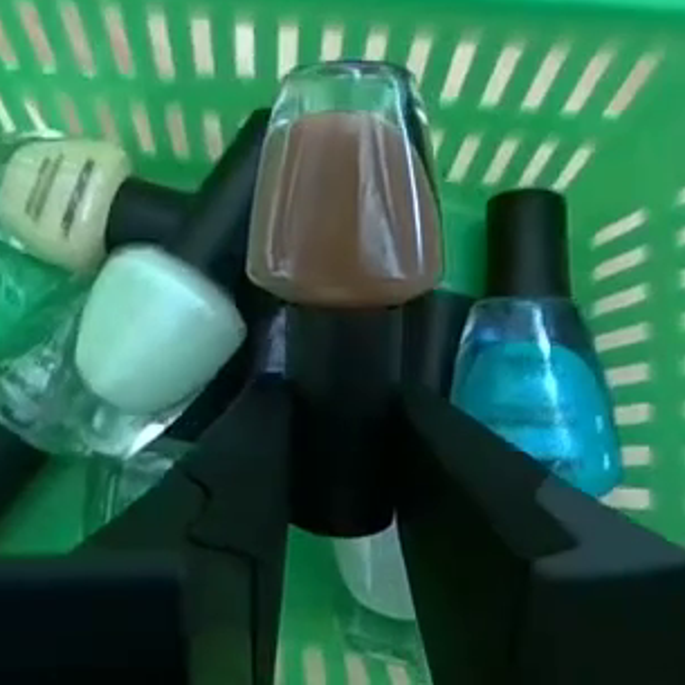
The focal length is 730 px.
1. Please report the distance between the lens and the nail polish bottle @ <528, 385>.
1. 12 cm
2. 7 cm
1
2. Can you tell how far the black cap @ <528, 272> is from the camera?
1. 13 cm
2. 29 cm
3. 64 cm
1
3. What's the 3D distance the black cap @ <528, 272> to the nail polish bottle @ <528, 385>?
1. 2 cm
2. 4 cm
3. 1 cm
1
